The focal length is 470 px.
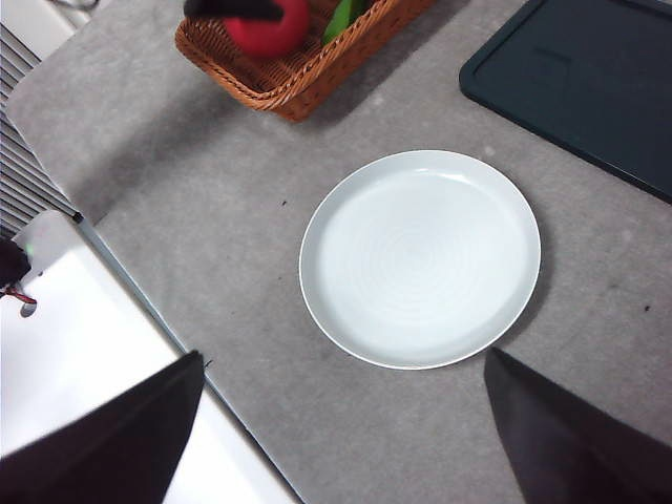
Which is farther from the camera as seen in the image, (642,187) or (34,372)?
(34,372)

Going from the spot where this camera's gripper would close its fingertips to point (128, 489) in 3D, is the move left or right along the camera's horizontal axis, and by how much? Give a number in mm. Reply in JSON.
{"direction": "left", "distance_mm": 41}

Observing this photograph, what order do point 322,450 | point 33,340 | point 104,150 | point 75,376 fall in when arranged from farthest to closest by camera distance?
point 104,150, point 33,340, point 75,376, point 322,450

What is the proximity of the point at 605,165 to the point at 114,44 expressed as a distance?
0.62 m

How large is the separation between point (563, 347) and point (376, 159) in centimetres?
22.3

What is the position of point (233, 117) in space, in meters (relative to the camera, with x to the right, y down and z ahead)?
(-0.121, -0.146, 0.518)

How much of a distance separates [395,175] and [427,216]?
5.0 centimetres

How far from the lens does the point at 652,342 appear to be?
1.011 feet

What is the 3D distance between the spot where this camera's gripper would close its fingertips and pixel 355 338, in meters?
0.24

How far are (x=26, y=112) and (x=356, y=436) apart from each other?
62.3 centimetres

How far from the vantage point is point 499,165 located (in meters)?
0.40

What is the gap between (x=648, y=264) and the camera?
1.080 feet

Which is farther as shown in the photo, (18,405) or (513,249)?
(18,405)

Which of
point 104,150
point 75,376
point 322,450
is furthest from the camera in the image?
point 104,150

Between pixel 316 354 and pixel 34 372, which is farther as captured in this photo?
pixel 34 372

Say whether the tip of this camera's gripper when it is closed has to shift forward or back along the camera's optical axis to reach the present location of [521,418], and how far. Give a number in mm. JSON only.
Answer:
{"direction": "back", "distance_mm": 22}

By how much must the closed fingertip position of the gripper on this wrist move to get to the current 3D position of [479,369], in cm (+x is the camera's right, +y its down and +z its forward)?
(9.4, 5.4, 21.0)

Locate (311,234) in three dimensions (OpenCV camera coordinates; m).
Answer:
(-0.028, -0.014, 0.403)

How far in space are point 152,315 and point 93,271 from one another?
0.298ft

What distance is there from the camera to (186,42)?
0.49 m

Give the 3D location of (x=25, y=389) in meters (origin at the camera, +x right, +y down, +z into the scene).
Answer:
(-0.301, 0.131, 0.448)

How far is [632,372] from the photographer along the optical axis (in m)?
0.30

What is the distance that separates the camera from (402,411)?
1.104 ft

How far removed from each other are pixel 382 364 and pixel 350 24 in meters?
0.33

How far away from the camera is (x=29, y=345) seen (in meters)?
0.47

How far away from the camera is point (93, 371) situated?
43.2 centimetres

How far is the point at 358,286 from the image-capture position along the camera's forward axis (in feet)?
1.25
